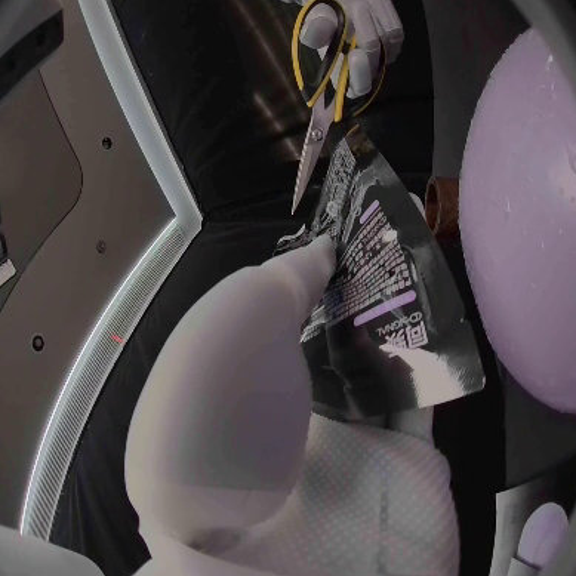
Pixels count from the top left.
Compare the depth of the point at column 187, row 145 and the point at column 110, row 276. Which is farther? the point at column 187, row 145
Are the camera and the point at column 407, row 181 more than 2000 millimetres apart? no
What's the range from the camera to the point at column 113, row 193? 949 millimetres
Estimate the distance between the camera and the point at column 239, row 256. 1174 millimetres
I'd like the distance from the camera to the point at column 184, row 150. 1275 millimetres
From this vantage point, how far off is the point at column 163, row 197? 1285 millimetres
